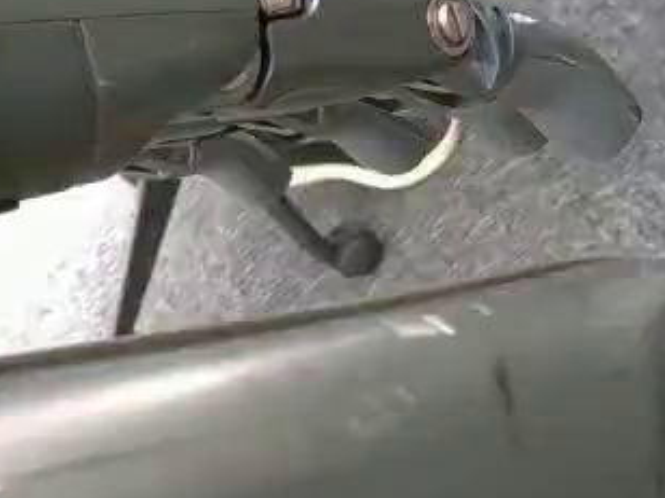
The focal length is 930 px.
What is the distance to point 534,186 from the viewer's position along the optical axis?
806 mm

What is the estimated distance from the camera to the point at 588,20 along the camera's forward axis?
0.870 meters

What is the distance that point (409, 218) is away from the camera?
89.3 cm

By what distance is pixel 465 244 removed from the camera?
0.825 meters

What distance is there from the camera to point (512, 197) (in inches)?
32.20

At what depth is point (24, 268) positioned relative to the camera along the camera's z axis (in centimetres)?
133.7
